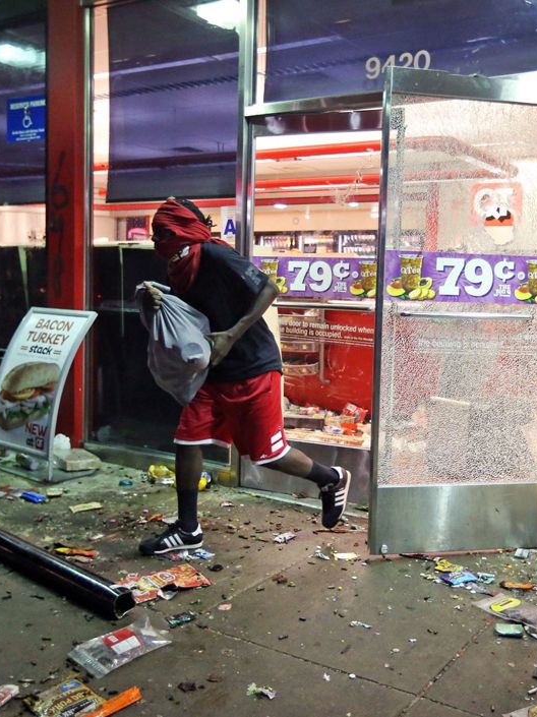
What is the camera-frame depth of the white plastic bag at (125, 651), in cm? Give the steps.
Opposite edges: (78, 666), (156, 628)
Real span parallel to the image plane: about 32.9 cm
Span in the image = sqrt((156 - 78)^2 + (666 - 628)^2) = 87 px
Focal length: about 740 px
Depth = focal length * real span / span in the image = 740 * 32.9 / 87 = 279.8 cm
